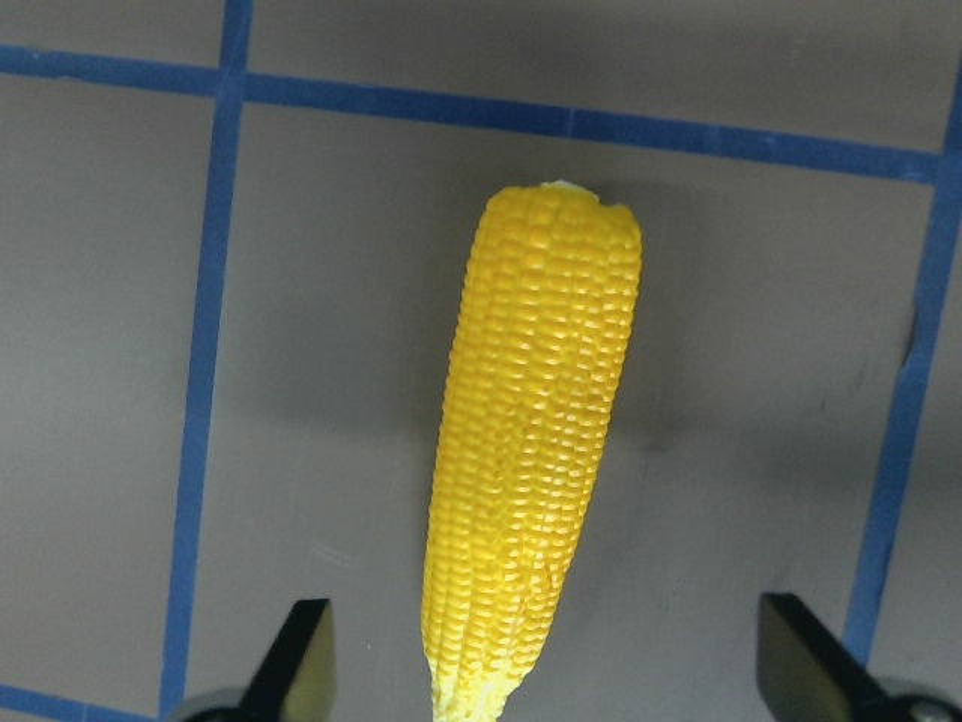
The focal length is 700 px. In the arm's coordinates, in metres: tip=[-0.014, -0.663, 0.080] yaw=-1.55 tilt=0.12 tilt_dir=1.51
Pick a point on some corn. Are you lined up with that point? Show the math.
Corn: pixel (534, 483)
Spot straight below the gripper: (545, 549)
Gap right in the picture ≈ -0.004 m
Gap up in the picture ≈ 0.020 m
Picture right, in the arm's axes = (cos(yaw), sin(yaw)) = (cos(-1.55), sin(-1.55)) = (0.021, -1.000)
Picture up, in the arm's axes = (-sin(yaw), cos(yaw)) = (1.000, 0.021)
Move = gap right × picture right + gap up × picture up = -0.004 × (0.021, -1.000) + 0.020 × (1.000, 0.021) = (0.020, 0.004) m
New position = tip + move = (-0.014, -0.663) + (0.020, 0.004) = (0.006, -0.659) m
Distance to move = √(0.020² + 0.004²) = 0.02040 m
Lined up (within 0.02 m)? 0.02040 ≥ 0.02, so no
